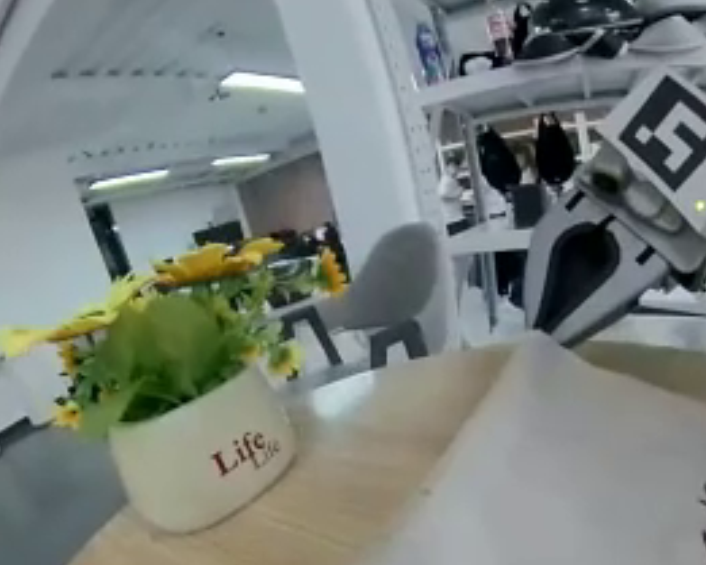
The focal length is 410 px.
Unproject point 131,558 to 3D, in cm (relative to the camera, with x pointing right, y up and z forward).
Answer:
(-13.6, -16.1, 18.6)

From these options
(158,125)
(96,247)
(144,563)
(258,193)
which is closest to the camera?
(144,563)

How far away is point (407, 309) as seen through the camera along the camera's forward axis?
1.17m

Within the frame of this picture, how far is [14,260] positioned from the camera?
10.492ft

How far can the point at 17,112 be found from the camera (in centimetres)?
263.2

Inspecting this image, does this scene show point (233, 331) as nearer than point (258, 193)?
Yes

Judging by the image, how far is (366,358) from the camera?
4.356 feet

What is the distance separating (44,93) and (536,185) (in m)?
3.35

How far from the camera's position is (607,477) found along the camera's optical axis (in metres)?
0.18

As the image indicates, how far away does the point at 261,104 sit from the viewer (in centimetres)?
530.0

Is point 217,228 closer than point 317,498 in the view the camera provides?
No

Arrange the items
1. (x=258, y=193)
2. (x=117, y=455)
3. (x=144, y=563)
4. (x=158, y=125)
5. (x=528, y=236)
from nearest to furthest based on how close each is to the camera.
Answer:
1. (x=144, y=563)
2. (x=117, y=455)
3. (x=528, y=236)
4. (x=158, y=125)
5. (x=258, y=193)

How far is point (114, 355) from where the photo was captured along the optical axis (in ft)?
0.67

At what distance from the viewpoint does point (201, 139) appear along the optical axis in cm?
559.5

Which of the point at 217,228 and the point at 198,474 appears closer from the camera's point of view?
the point at 198,474

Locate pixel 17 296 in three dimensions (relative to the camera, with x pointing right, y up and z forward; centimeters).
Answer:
(-303.8, 11.1, 314.7)

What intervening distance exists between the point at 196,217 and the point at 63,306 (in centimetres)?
275.8

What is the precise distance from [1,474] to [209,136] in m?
4.94

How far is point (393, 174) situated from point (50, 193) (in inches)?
154.69

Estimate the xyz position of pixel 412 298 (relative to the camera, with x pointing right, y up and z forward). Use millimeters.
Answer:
(160, -41, 1144)

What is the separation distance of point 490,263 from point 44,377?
11.762ft

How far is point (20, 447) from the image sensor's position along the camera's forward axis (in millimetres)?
2469

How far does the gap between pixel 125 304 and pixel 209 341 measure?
5.3 centimetres
